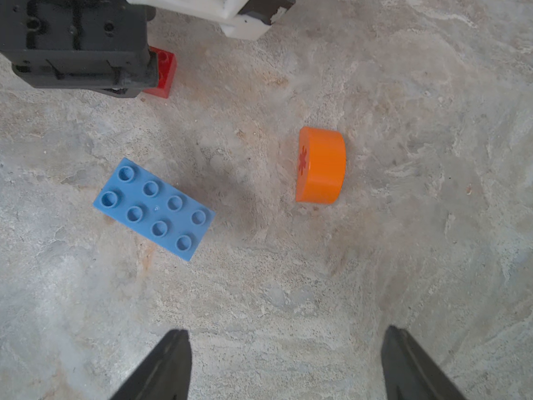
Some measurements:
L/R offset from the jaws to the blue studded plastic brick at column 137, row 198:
90 millimetres left
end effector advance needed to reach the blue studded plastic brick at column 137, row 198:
98 millimetres
